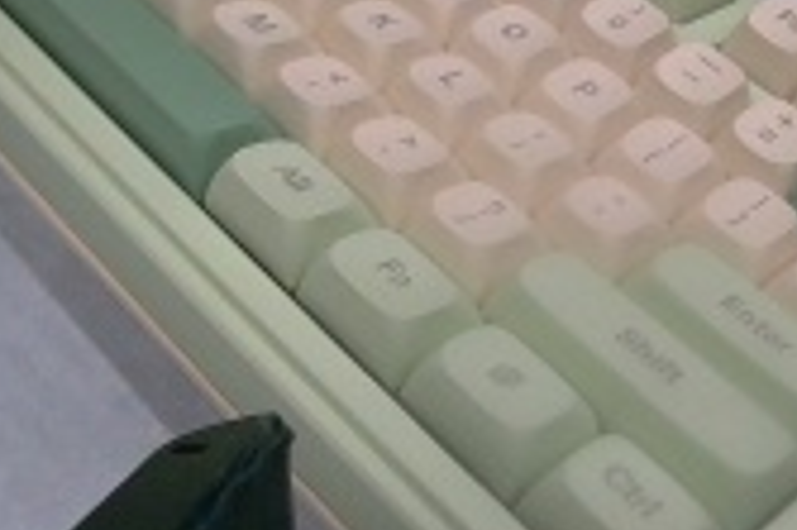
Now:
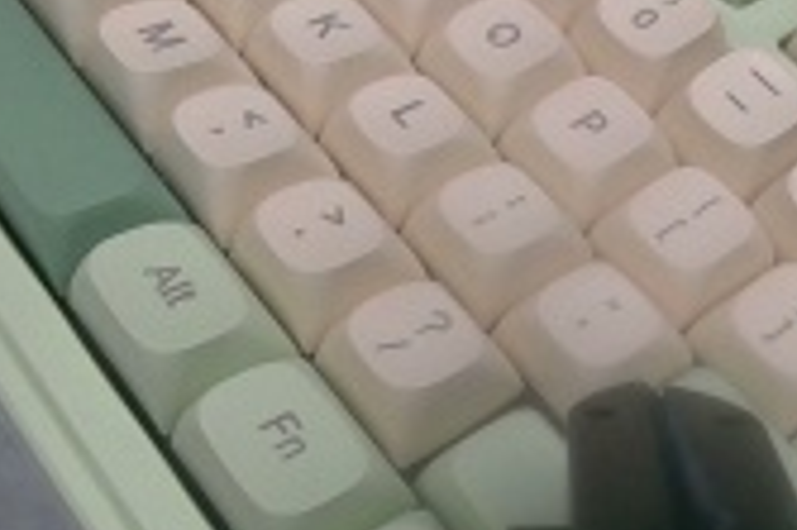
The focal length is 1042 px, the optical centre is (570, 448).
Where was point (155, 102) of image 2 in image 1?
[261, 65]
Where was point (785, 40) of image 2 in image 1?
[718, 44]
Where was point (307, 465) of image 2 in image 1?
[415, 290]
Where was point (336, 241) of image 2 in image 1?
[412, 155]
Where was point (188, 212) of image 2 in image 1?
[292, 140]
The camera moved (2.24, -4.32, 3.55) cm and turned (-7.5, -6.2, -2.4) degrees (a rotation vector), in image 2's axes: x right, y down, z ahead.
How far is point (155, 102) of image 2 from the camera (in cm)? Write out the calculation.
In image 1: (261, 65)
Lens distortion: small
Corrected for the turn = (261, 65) rotated by (7.5, 6.2, 2.4) degrees = (385, -97)
Disparity in x = 385 - 155 = 230 px
Pixels from centre = 385 - 570 = -185 px
Depth = (focal length × move right - pixels from centre × move ahead) / disparity = (1042 × 2.24 - (-185) × 3.55) / 230 = (2334.08 - (-656.75)) / 230 = 2990.83 / 230 = 13.0 cm
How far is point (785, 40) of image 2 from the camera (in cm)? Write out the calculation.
In image 1: (718, 44)
Lens distortion: small
Corrected for the turn = (718, 44) rotated by (7.5, 6.2, 2.4) degrees = (870, -125)
Disparity in y = -125 - 40 = -165 px
Pixels from centre = -125 - 448 = -573 px
Depth = (focal length × move down - pixels from centre × move ahead) / disparity = (1042 × (-4.32) - (-573) × 3.55) / (-165) = (-4501.44 - (-2034.15)) / (-165) = -2467.29 / (-165) = 15.0 cm
